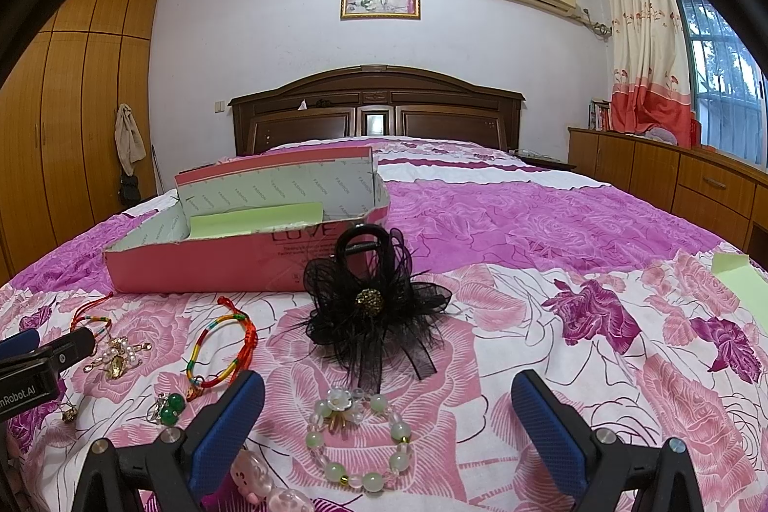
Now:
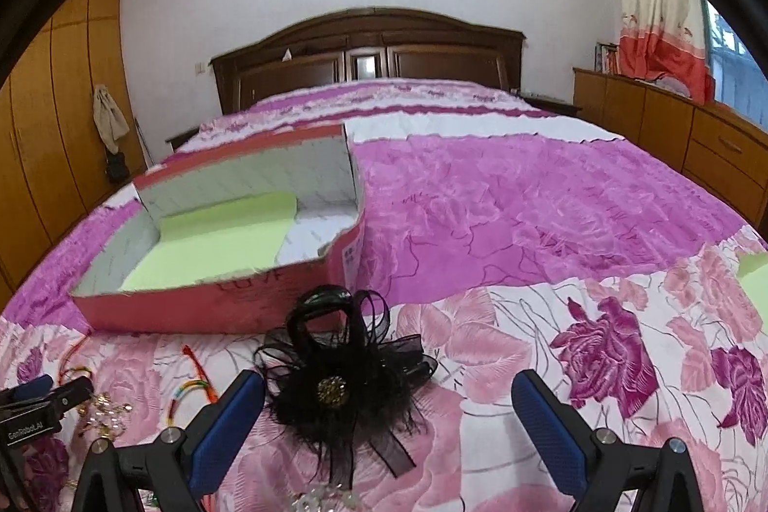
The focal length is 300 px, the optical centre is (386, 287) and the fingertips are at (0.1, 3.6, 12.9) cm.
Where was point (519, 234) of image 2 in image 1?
[512, 239]
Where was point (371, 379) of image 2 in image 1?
[400, 299]
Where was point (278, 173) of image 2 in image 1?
[310, 185]
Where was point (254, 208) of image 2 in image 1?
[284, 215]
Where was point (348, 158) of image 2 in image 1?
[371, 177]
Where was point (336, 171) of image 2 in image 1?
[360, 188]
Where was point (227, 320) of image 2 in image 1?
[267, 276]
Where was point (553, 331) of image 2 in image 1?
[543, 297]
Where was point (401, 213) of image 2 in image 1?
[413, 223]
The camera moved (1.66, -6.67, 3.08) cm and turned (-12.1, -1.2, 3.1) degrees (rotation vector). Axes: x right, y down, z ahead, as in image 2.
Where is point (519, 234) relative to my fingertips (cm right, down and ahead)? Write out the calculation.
In image 1: (512, 239)
Lens distortion: small
Corrected for the turn = (512, 239) rotated by (12.1, 1.2, -3.1) degrees = (523, 162)
Shift in y = 162 − 234 = -72 px
Pixels from centre = 162 − 287 = -125 px
Depth = (focal length × move down − pixels from centre × move ahead) ÷ shift = (300 × (-6.67) − (-125) × 3.08) ÷ (-72) = (-2001 − (-385)) ÷ (-72) = -1616 ÷ (-72) = 22.4 cm
Right of the camera ≈ 10.9 cm
Down from the camera ≈ -4.3 cm
Offset = (right, down, depth) − fingertips = (10.9, -4.3, 22.4) − (0.1, 3.6, 12.9) = (10.8, -7.9, 9.5) cm
Between the fingers? no
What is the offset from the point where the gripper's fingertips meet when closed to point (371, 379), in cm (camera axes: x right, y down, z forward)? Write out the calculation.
In image 1: (400, 299)
Lens distortion: small
Corrected for the turn = (400, 299) rotated by (12.1, 1.2, -3.1) degrees = (405, 234)
Shift in y = 234 − 379 = -145 px
Pixels from centre = 234 − 287 = -53 px
Depth = (focal length × move down − pixels from centre × move ahead) ÷ shift = (300 × (-6.67) − (-53) × 3.08) ÷ (-145) = (-2001 − (-163.24)) ÷ (-145) = -1837.76 ÷ (-145) = 12.7 cm
Right of the camera = (x − centre x) × depth ÷ focal length = (371 − 386) × 12.7 ÷ 300 = -0.6 cm
Down from the camera = (y − centre y) × depth ÷ focal length = (379 − 287) × 12.7 ÷ 300 = 3.9 cm
Offset = (right, down, depth) − fingertips = (-0.6, 3.9, 12.7) − (0.1, 3.6, 12.9) = (-0.7, 0.3, -0.2) cm
Between the fingers? yes
